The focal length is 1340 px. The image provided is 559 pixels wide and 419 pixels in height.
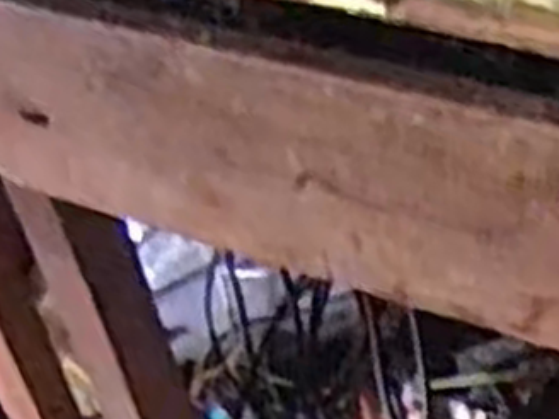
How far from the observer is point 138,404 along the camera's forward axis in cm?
95.2

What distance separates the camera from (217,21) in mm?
636

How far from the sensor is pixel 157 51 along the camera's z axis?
58.9 cm

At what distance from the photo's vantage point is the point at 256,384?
1.016 metres

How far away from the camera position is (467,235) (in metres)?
0.565

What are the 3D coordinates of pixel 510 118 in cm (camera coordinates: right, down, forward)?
(8.8, -3.5, 50.5)

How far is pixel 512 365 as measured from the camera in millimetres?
927

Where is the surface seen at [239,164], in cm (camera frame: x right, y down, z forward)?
(-1.8, -2.1, 61.4)

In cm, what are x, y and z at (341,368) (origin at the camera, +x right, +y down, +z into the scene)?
(4.6, 11.5, 98.4)

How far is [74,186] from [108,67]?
0.109m

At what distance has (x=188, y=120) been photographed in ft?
2.013

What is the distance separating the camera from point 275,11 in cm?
63.9

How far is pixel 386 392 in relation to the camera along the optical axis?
36.87 inches
